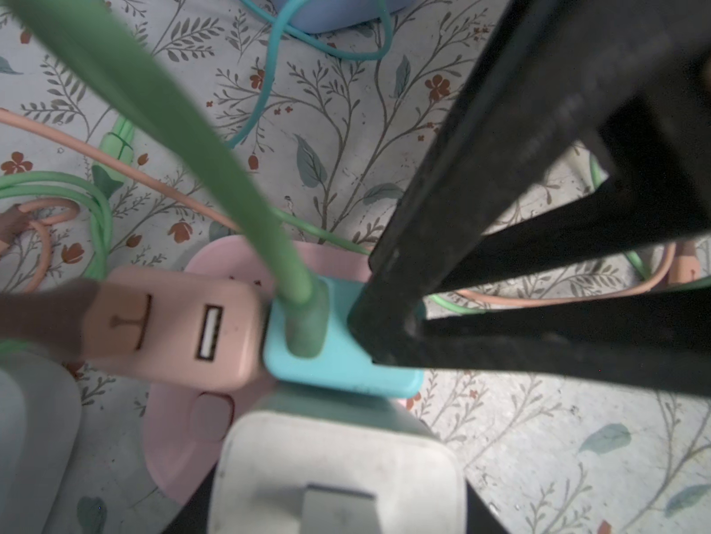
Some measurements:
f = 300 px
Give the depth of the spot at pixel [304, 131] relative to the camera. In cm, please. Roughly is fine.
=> about 17 centimeters
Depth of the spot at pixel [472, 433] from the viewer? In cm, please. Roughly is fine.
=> about 14 centimeters
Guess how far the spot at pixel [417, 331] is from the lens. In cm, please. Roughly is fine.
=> about 7 centimeters
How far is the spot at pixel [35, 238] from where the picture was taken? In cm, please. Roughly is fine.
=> about 14 centimeters
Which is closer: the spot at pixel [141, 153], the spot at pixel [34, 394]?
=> the spot at pixel [34, 394]
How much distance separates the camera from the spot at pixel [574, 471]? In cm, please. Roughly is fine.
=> about 15 centimeters
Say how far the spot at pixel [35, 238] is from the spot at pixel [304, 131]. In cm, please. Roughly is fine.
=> about 15 centimeters
